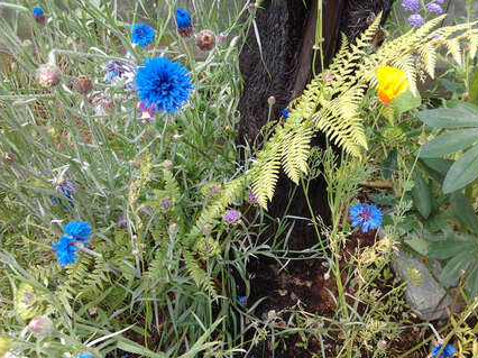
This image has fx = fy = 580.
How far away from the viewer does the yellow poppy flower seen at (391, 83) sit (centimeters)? 51.6 centimeters
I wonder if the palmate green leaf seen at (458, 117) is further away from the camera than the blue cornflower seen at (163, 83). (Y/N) Y
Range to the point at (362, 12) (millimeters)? 549 millimeters
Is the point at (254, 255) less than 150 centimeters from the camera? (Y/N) Y
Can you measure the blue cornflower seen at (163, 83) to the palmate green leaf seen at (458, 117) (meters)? 0.292 meters
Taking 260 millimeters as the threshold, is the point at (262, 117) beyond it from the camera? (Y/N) Y
